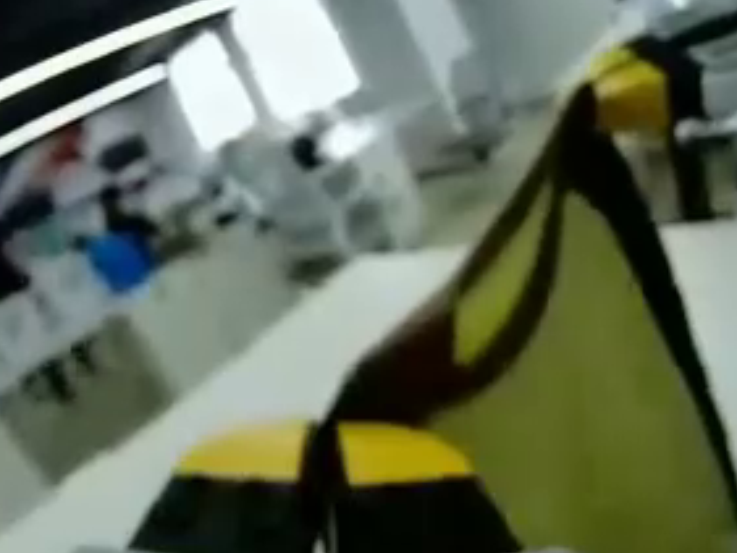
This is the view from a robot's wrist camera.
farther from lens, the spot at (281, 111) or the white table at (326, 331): the spot at (281, 111)
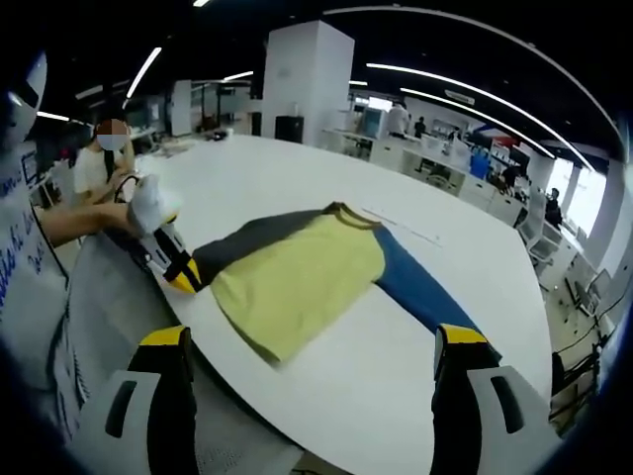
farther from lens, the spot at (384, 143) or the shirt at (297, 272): the spot at (384, 143)
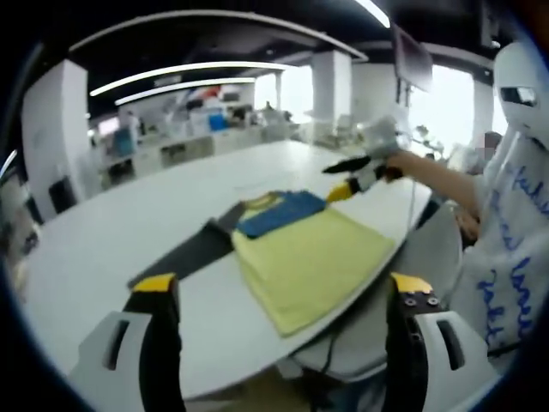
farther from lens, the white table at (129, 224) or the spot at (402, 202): the spot at (402, 202)
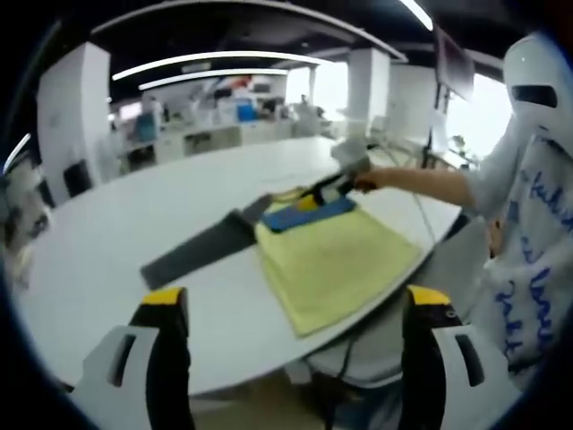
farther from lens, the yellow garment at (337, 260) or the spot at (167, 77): the spot at (167, 77)
